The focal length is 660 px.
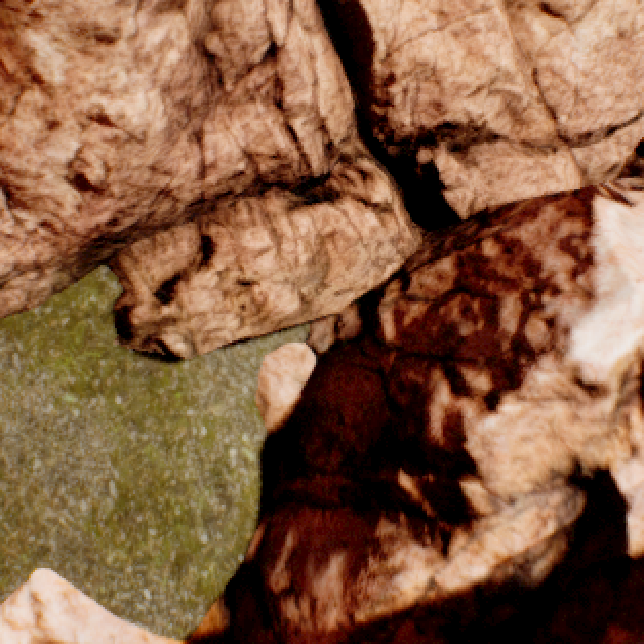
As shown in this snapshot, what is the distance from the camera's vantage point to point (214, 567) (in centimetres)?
675

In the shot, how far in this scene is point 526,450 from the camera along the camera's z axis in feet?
17.3

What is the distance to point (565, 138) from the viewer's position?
23.1ft

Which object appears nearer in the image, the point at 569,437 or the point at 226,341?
the point at 569,437

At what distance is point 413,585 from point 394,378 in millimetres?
1690

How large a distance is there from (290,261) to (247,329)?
0.82 m

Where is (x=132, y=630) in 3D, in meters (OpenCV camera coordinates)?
(-1.74, 2.82, 6.58)

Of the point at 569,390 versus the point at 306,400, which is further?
the point at 306,400

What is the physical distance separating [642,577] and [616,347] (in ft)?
5.37

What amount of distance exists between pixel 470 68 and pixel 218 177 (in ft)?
8.98

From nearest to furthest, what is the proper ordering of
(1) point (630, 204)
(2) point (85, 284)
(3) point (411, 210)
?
(1) point (630, 204) → (2) point (85, 284) → (3) point (411, 210)

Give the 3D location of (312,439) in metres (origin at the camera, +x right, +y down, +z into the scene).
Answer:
(-0.08, 1.14, 6.78)

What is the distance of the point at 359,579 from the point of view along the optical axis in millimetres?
5736

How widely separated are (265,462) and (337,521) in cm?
114

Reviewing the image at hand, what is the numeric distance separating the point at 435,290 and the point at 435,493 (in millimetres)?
1933

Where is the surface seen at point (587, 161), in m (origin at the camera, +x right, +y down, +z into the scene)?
(3.03, -1.85, 7.17)

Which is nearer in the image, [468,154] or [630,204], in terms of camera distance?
[630,204]

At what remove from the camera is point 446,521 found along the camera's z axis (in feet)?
18.1

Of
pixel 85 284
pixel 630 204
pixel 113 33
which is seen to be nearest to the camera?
pixel 113 33

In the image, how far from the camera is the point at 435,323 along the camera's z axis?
241 inches

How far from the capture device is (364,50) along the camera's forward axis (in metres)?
6.21

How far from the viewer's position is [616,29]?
21.5 ft

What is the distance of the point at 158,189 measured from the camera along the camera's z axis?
6100mm
